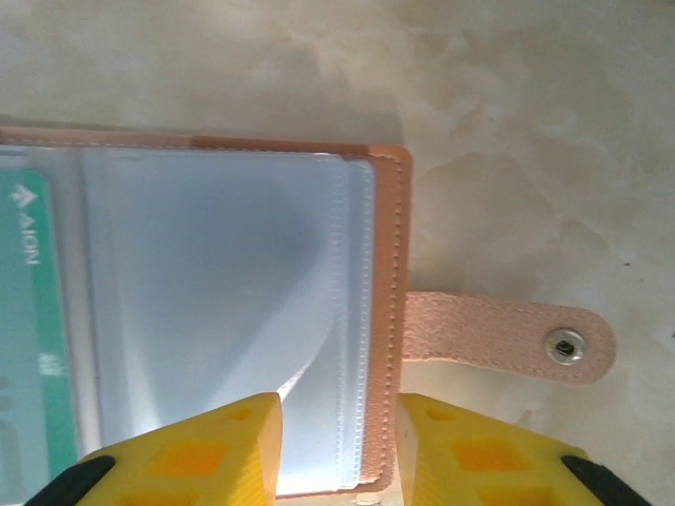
Operator: Along the approach direction, how far must the gripper still advance to reach the teal credit card at (32, 316), in cm?
Robot: 1.6
Operator: Q: in the end effector's frame, how should the end effector translate to align with the teal credit card at (32, 316), in cm? Use signs: + is right and up.
Robot: -7.6, 1.5
